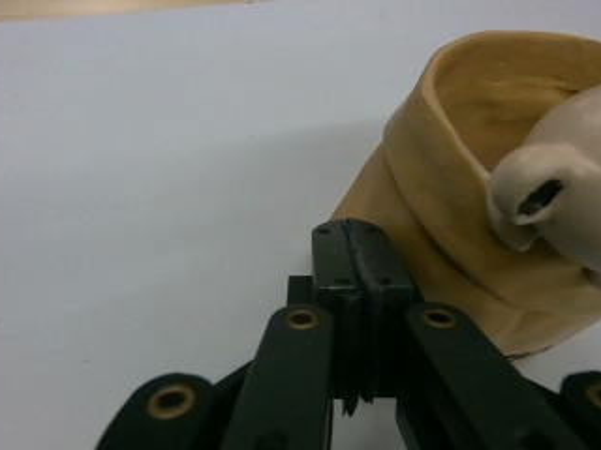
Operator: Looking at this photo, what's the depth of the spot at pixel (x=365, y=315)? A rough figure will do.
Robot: about 77 mm
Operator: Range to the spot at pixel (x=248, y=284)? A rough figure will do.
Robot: about 140 mm
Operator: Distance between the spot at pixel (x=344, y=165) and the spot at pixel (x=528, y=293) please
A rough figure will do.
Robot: about 117 mm
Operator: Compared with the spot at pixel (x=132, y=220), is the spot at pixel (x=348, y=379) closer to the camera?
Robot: yes
